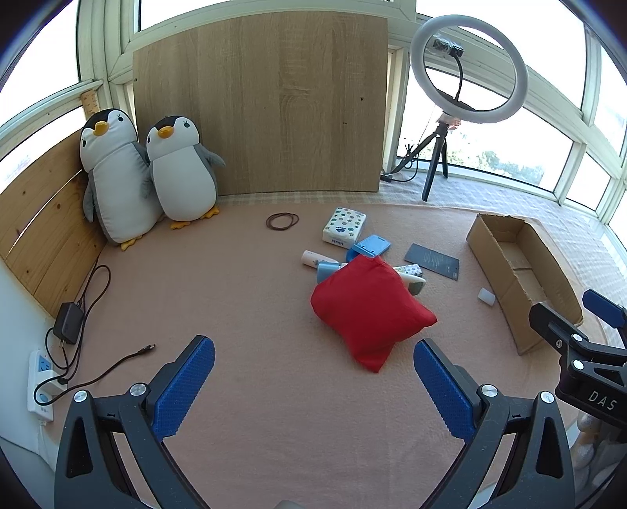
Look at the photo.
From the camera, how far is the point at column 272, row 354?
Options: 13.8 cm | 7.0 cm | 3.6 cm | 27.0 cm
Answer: 27.0 cm
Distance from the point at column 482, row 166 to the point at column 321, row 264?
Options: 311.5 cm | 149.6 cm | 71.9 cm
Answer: 71.9 cm
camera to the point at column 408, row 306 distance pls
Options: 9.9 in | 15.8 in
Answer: 9.9 in
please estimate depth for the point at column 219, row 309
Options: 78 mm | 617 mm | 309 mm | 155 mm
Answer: 309 mm
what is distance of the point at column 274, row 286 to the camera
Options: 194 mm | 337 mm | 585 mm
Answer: 337 mm
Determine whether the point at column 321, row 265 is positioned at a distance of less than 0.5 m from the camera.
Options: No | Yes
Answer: Yes
